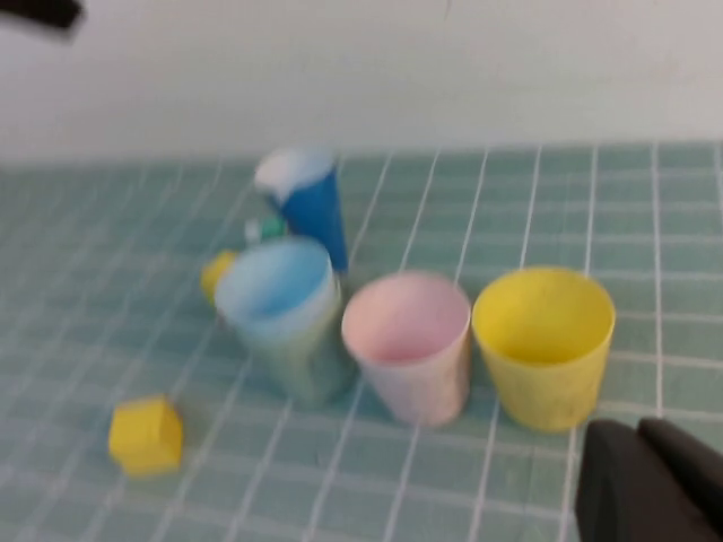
So how far away from us is the yellow cup at (546, 343) in this picture?
[1] 43.4 cm
[2] 82.2 cm
[3] 22.9 cm
[4] 155.8 cm
Answer: [1] 43.4 cm
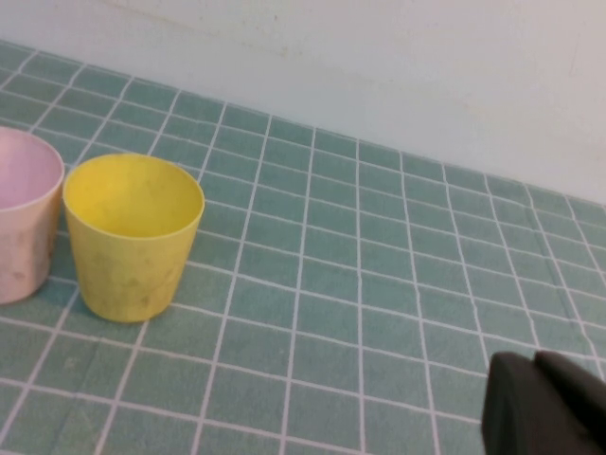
So how far away from us is the pink cup at (24, 228) in this picture?
[1] 62.1 cm
[2] 30.3 cm
Answer: [2] 30.3 cm
